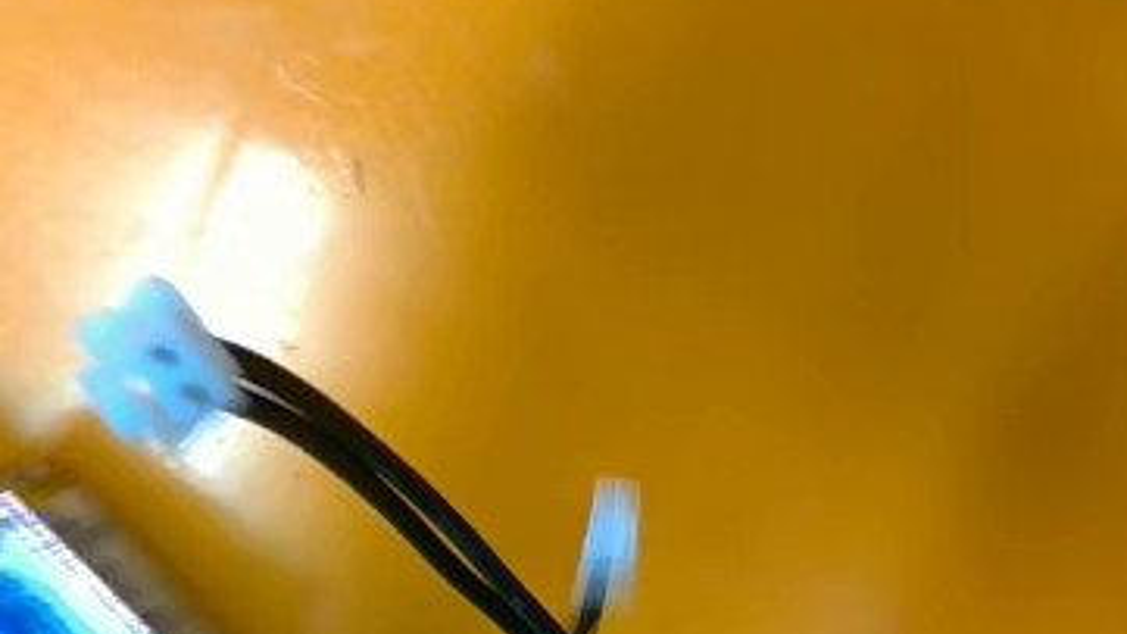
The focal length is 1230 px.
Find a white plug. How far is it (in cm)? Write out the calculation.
Location: (154, 363)
Edges: (115, 311), (193, 428)
Size in pixels = √((193 - 115)² + (428 - 311)²) = 141 px
True size ≈ 1.3 cm
Depth = focal length × true size / size in pixels = 1230 × 1.3 / 141 = 11.3 cm
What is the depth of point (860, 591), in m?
0.135
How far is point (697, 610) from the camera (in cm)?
13.3
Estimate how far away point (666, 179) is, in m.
0.119
